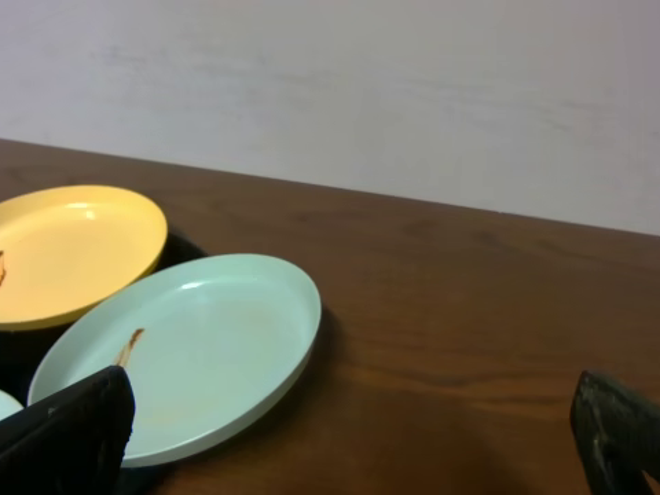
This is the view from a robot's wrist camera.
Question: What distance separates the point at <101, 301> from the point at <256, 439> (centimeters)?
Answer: Looks like 16.3 centimeters.

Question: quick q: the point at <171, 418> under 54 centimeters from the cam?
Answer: yes

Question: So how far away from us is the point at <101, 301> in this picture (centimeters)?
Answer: Close to 34.2 centimeters.

